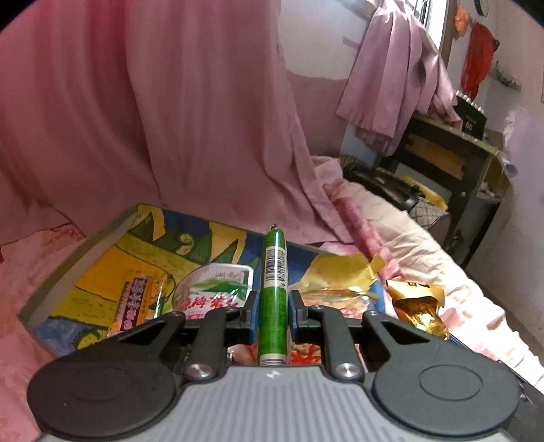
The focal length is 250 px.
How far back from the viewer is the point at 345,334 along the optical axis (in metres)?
0.080

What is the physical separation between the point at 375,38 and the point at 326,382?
2.656 feet

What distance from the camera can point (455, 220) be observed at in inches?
23.70

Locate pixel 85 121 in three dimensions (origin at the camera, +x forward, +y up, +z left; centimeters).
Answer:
(29.8, 18.9, 31.1)

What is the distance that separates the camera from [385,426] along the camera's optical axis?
0.038 meters

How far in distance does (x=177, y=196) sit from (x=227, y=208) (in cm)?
10.6

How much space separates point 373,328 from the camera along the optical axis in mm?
81

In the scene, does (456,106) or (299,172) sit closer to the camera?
(299,172)

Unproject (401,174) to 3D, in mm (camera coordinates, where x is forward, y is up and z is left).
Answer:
(770, 214, -440)

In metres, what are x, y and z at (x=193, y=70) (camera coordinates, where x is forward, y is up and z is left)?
(0.364, 0.296, 0.144)

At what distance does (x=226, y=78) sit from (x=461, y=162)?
0.673 m

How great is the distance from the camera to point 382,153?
755mm

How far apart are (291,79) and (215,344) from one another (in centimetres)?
61.4

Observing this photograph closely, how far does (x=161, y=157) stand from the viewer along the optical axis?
417mm

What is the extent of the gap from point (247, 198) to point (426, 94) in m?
0.629

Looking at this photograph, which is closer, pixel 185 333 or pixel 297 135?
pixel 185 333

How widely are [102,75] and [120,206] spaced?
0.240 meters

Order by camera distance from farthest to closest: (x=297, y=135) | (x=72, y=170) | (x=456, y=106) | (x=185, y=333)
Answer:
(x=456, y=106) → (x=297, y=135) → (x=72, y=170) → (x=185, y=333)

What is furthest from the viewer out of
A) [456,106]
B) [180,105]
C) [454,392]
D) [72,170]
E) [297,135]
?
[456,106]

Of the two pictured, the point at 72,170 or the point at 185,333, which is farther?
the point at 72,170

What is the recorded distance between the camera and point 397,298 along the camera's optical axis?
0.629 feet

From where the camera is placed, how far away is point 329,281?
0.333 metres

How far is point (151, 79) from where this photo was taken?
31.2 centimetres
